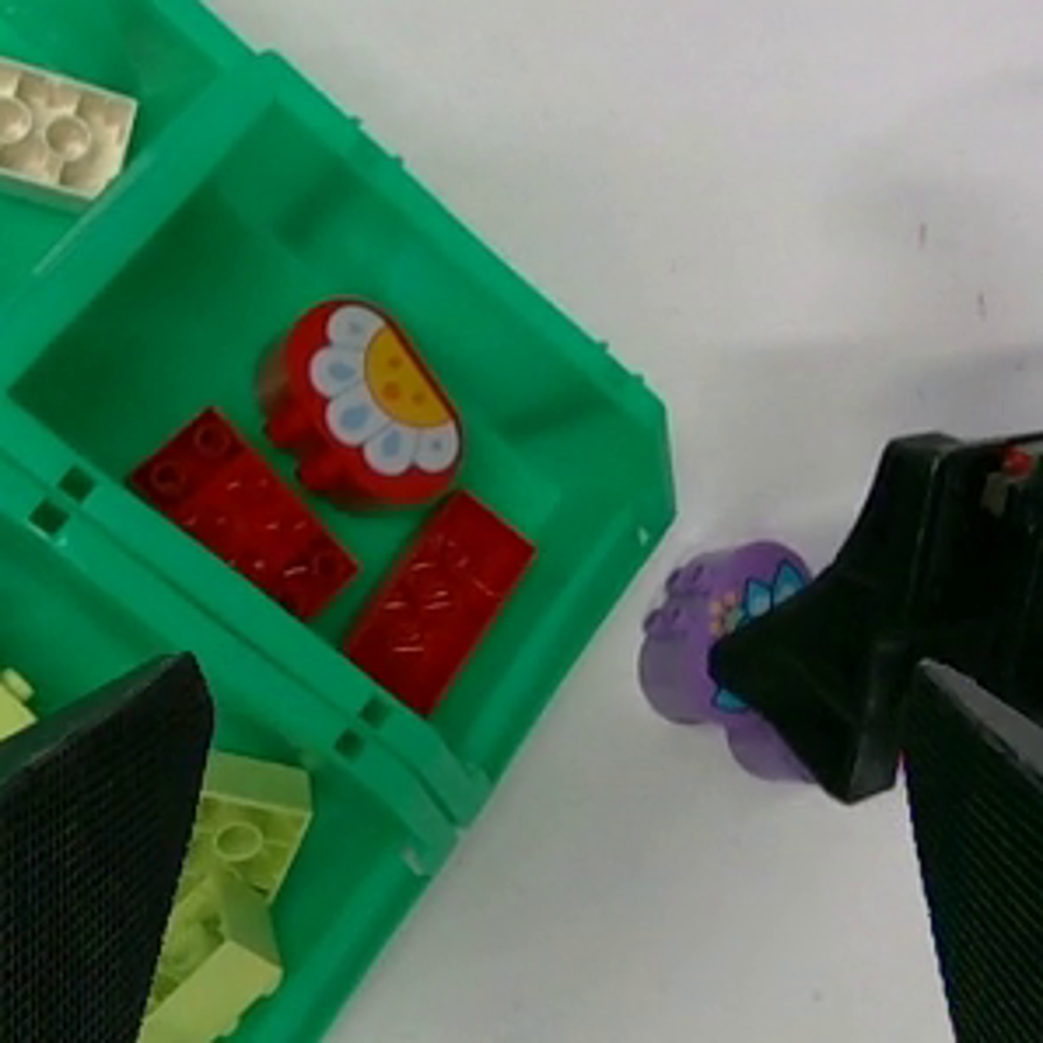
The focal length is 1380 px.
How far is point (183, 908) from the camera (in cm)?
36.6
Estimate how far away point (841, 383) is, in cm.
50.4
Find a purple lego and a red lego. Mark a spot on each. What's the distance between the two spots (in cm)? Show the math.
Purple lego: at (736, 582), depth ≈ 44.1 cm
Red lego: at (435, 607), depth ≈ 40.2 cm
Offset across the image ≈ 9.2 cm
Depth offset = 44.1 - 40.2 = 3.9 cm
Distance = √(offset across the image² + depth offset²) = √(9.2² + 3.9²) = 10.0 cm
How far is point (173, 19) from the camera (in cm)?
34.0
